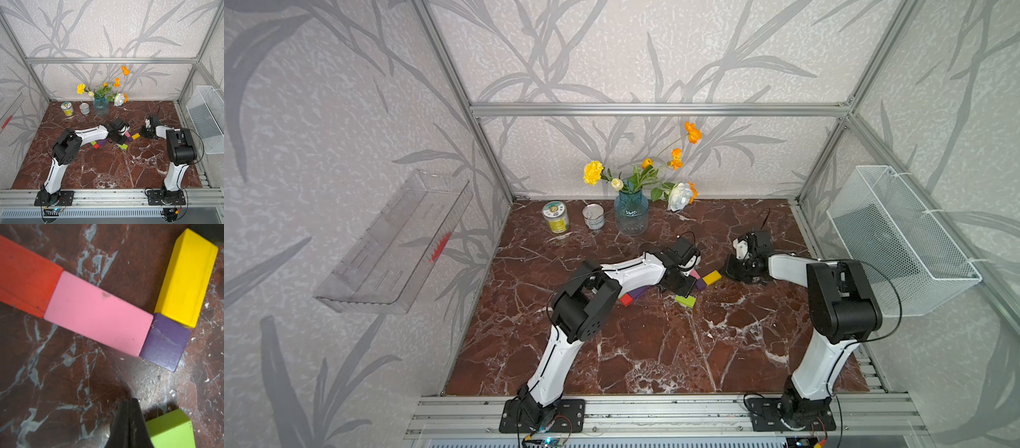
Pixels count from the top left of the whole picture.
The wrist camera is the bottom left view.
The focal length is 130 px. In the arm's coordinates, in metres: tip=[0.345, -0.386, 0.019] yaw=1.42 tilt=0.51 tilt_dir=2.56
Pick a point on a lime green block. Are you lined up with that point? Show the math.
Lime green block: at (172, 429)
Where the gripper would land: (128, 401)
Offset right in the picture ~ 0.029 m
Offset up in the picture ~ -0.015 m
Picture right, in the arm's axes = (cos(yaw), sin(yaw)) = (cos(1.42), sin(1.42)) = (0.150, 0.989)
Picture up, in the arm's axes = (-sin(yaw), cos(yaw)) = (-0.989, 0.150)
Move = offset right * picture right + offset up * picture up = 0.029 * (0.150, 0.989) + (-0.015) * (-0.989, 0.150) = (0.019, 0.026) m
Goal = tip + move = (0.345, -0.386) + (0.019, 0.026) = (0.364, -0.360) m
Length of the move = sqrt(0.019**2 + 0.026**2) = 0.032 m
Lined up (within 0.02 m)? 0.032 >= 0.02, so no
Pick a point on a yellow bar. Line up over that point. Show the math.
Yellow bar: at (186, 277)
Where the gripper would land: (128, 401)
Offset right in the picture ~ 0.037 m
Offset up in the picture ~ 0.087 m
Picture right, in the arm's axes = (cos(yaw), sin(yaw)) = (cos(1.42), sin(1.42)) = (0.150, 0.989)
Picture up, in the arm's axes = (-sin(yaw), cos(yaw)) = (-0.989, 0.150)
Move = offset right * picture right + offset up * picture up = 0.037 * (0.150, 0.989) + 0.087 * (-0.989, 0.150) = (-0.080, 0.050) m
Goal = tip + move = (0.345, -0.386) + (-0.080, 0.050) = (0.265, -0.336) m
Length of the move = sqrt((-0.080)**2 + 0.050**2) = 0.094 m
Lined up to begin with (within 0.02 m)? 0.094 >= 0.02, so no
